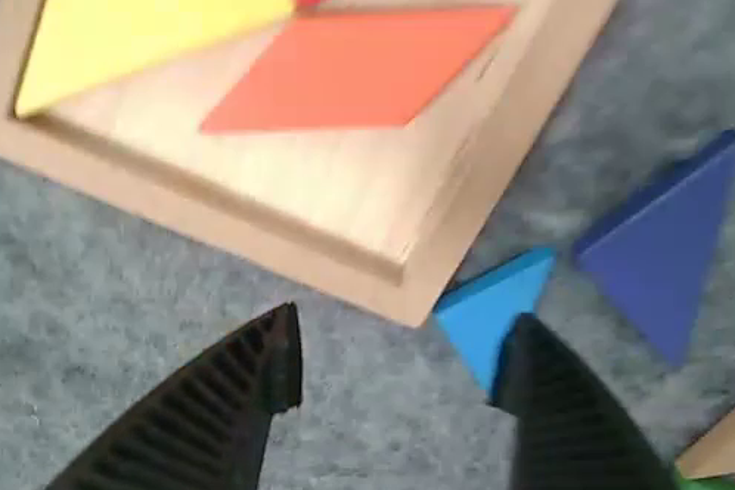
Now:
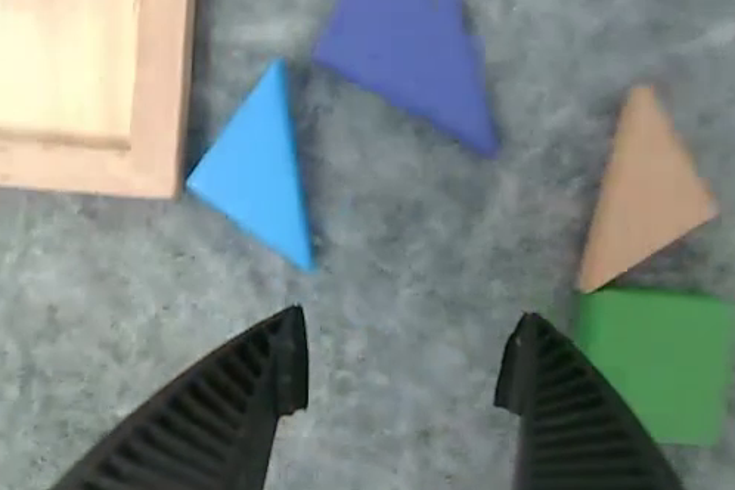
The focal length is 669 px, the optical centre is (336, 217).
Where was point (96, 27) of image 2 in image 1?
[411, 170]
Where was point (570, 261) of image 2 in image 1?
[682, 444]
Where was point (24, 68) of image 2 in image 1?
[337, 182]
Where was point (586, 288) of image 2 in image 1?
[686, 469]
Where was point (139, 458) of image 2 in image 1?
on the gripper
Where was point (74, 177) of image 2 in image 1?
[350, 288]
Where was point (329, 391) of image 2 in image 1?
[462, 472]
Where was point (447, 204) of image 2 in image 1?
[617, 380]
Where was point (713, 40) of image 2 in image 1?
out of view
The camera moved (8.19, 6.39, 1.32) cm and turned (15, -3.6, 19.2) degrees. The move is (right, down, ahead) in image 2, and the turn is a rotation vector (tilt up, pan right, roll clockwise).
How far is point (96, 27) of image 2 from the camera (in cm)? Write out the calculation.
In image 1: (411, 170)
Lens distortion: small
Corrected for the turn = (411, 170) rotated by (-15, 3.6, -19.2) degrees = (464, 314)
Shift in x = 464 − 96 = 368 px
Pixels from centre = 464 − 336 = 128 px
Depth = (focal length × move right − pixels from centre × move ahead) ÷ shift = (669 × 8.19 − 128 × 1.32) ÷ 368 = (5479.11 − 168.96) ÷ 368 = 5310.15 ÷ 368 = 14.4 cm
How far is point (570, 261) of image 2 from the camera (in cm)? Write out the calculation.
In image 1: (682, 444)
Lens distortion: small
Corrected for the turn = (682, 444) rotated by (-15, 3.6, -19.2) degrees = (876, 511)
Shift in x = 876 − 570 = 306 px
Pixels from centre = 876 − 336 = 540 px
Depth = (focal length × move right − pixels from centre × move ahead) ÷ shift = (669 × 8.19 − 540 × 1.32) ÷ 306 = (5479.11 − 712.8) ÷ 306 = 4766.31 ÷ 306 = 15.6 cm
